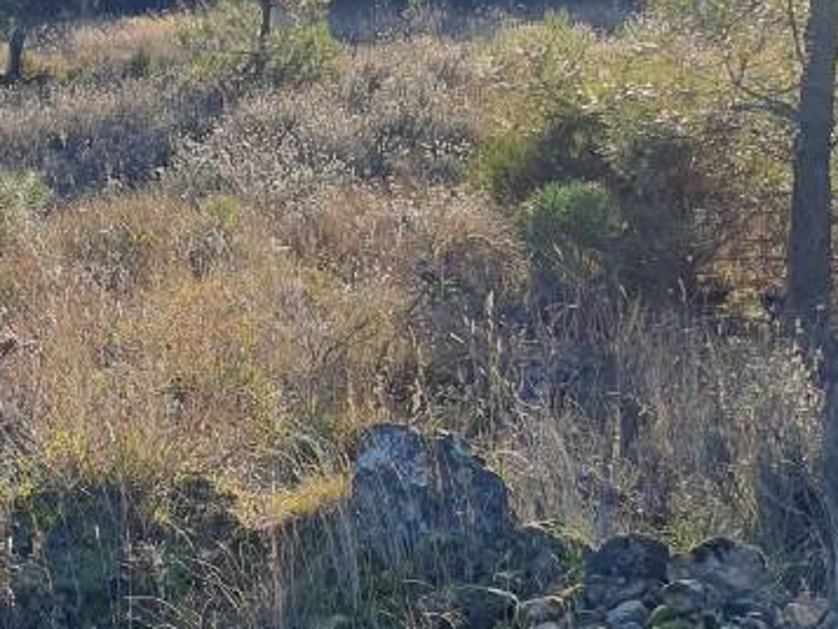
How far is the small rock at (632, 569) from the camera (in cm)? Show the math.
Opposite edges: (582, 569), (670, 569)
Real span ≈ 21.1 cm
Span in pixels = 670 − 582 = 88 px
Focal length ≈ 1740 px
Depth = focal length × real span / span in pixels = 1740 × 21.1 / 88 = 417.2 cm
